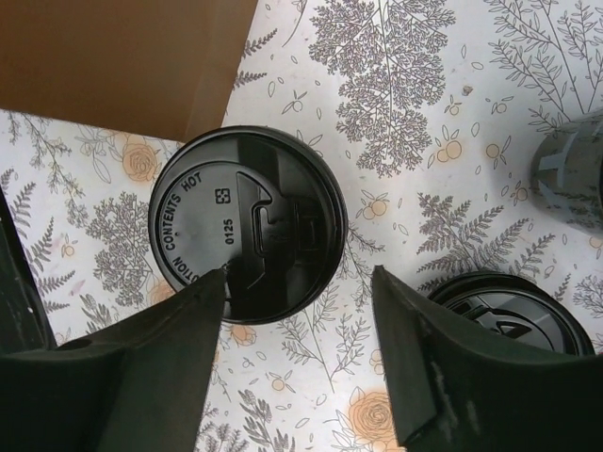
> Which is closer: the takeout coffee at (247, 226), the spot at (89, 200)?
the takeout coffee at (247, 226)
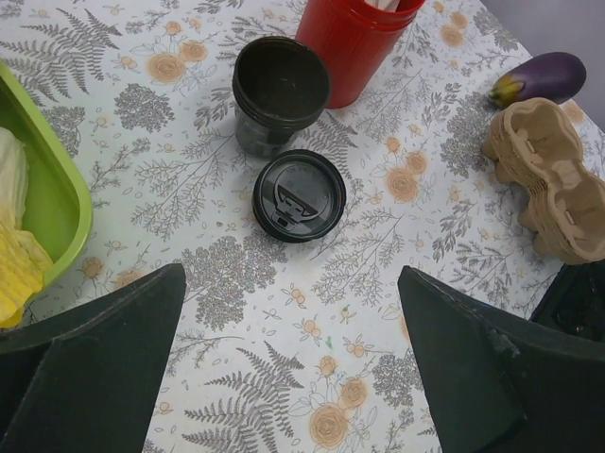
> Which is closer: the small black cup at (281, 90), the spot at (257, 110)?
the spot at (257, 110)
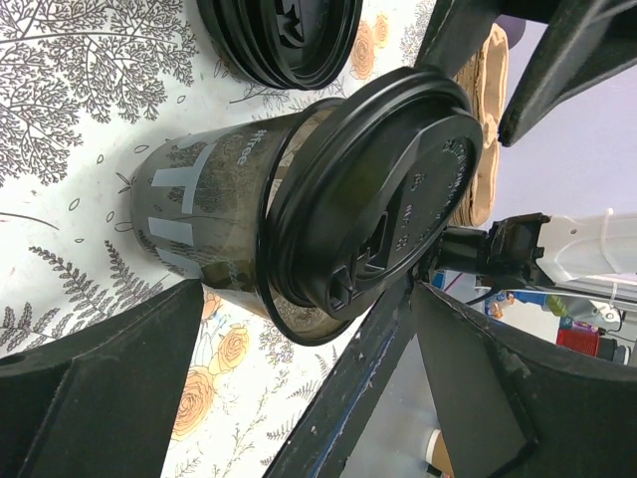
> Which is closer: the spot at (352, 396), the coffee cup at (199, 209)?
the coffee cup at (199, 209)
